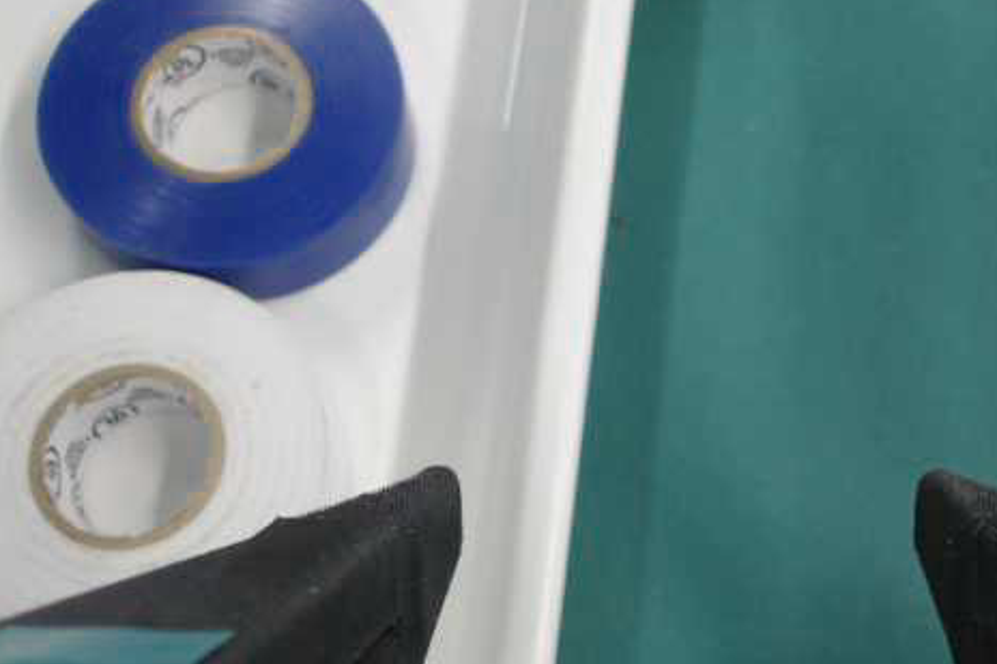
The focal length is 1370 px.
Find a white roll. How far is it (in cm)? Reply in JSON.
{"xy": [160, 420], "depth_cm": 28.1}
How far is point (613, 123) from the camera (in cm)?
25.9
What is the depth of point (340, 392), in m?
0.284
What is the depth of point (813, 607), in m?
0.273
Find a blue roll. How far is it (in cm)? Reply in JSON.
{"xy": [226, 125], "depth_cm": 30.2}
